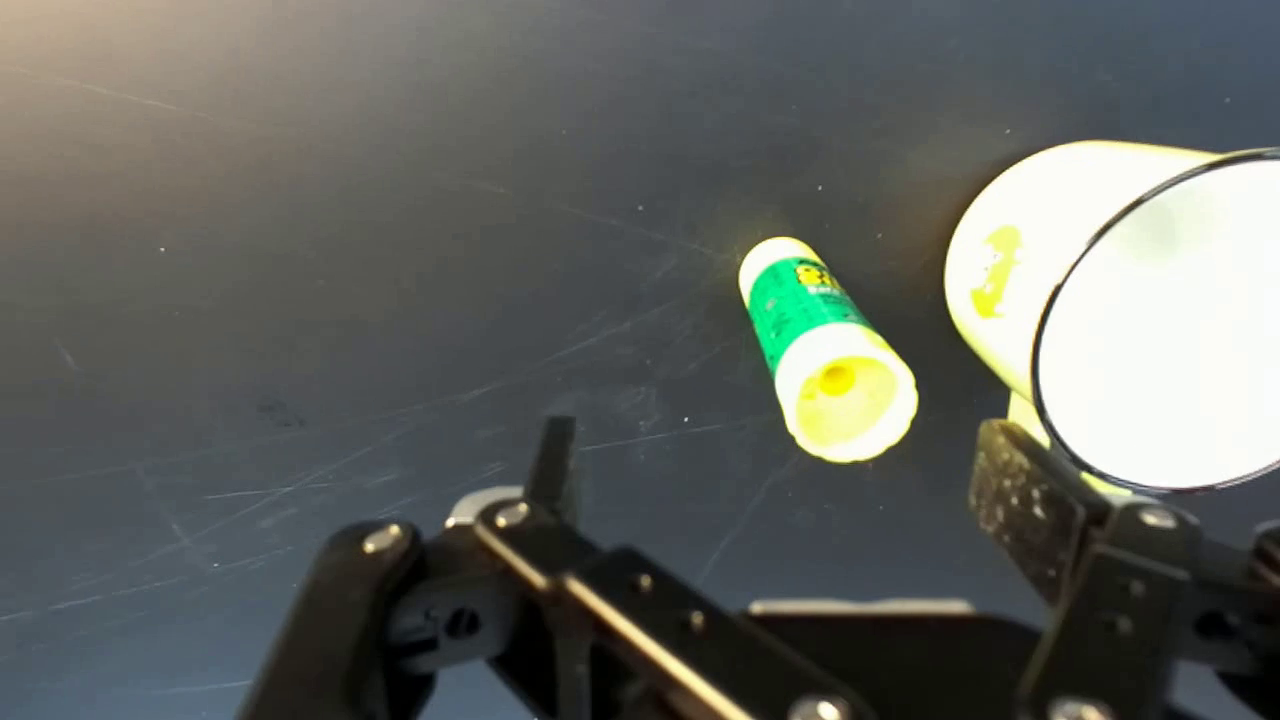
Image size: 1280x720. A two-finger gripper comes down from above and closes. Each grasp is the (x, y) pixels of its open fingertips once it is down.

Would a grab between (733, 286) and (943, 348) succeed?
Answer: Yes

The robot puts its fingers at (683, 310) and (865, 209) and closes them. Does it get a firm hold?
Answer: No

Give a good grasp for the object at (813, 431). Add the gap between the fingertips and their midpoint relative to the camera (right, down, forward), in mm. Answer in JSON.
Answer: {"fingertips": [[738, 401], [914, 310]], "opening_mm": 53, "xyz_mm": [49, -2, 200]}

